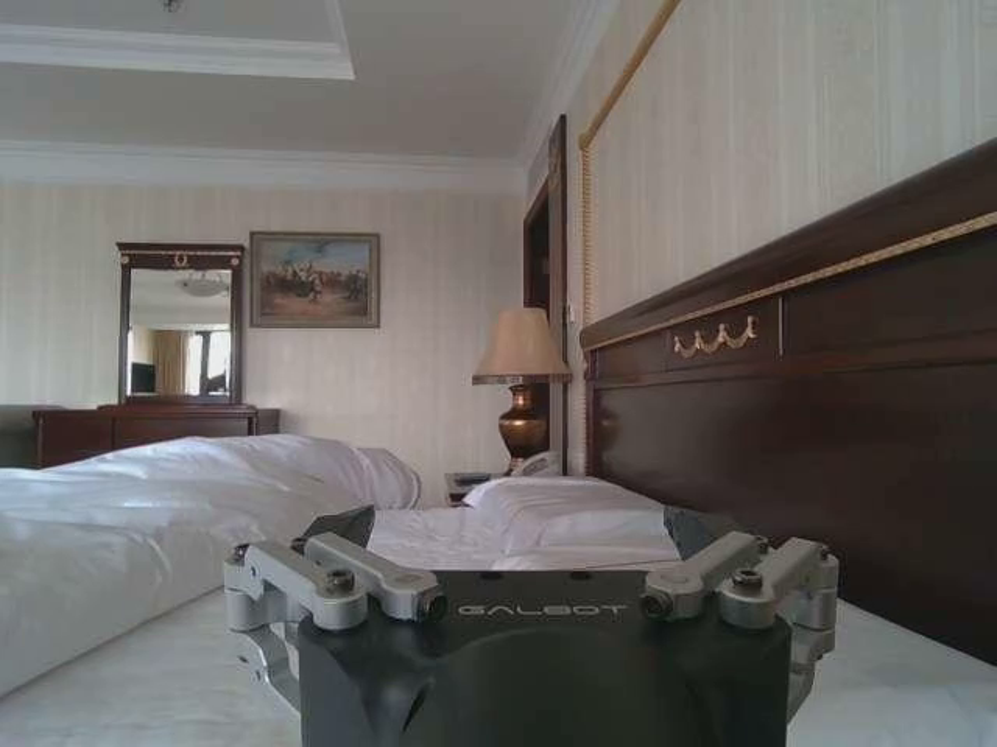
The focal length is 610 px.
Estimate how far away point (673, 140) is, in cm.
156.8
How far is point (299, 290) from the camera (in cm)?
381.6
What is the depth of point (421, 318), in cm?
389.9
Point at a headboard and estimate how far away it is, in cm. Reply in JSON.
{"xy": [804, 389], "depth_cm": 95.6}
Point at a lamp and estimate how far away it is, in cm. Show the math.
Pixel: (521, 358)
Endpoints: (497, 318), (545, 434)
Span in the image = √((545 − 497)² + (434 − 318)²) = 126 px
Physical span ≈ 54.1 cm
Distance = focal length × physical span ÷ span in the image = 610 × 54.1 ÷ 126 = 261.9 cm
